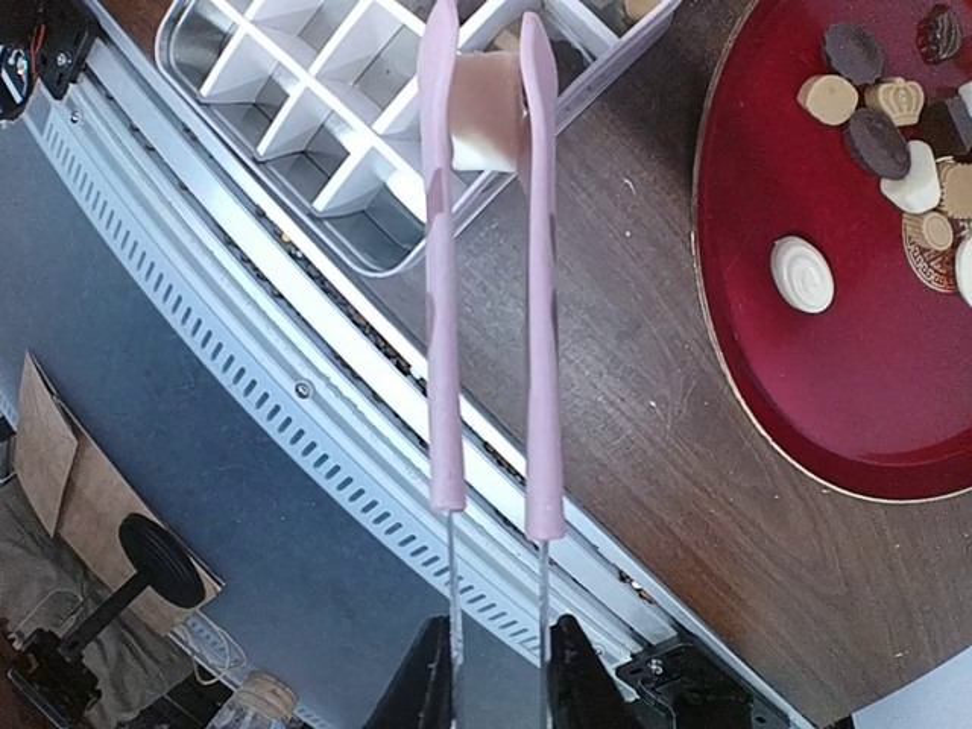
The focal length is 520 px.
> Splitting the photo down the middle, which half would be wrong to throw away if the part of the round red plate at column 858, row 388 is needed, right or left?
right
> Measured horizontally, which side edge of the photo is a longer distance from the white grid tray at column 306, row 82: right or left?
right
